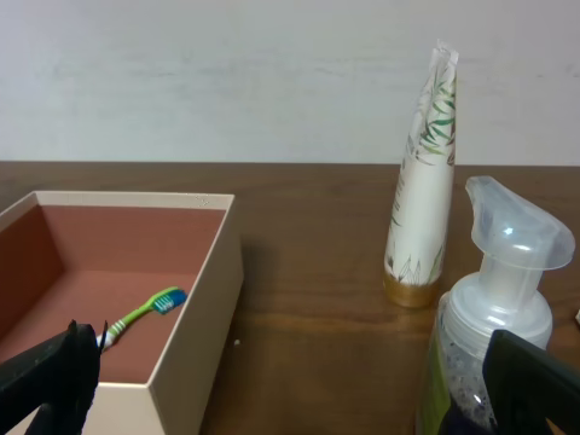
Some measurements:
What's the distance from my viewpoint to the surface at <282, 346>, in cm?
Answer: 31.0cm.
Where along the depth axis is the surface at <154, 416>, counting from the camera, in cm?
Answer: 19.3cm.
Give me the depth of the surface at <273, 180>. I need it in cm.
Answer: 56.4cm.
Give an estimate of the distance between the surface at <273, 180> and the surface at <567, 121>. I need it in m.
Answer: 0.420m.
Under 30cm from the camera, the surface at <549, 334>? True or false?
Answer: True.
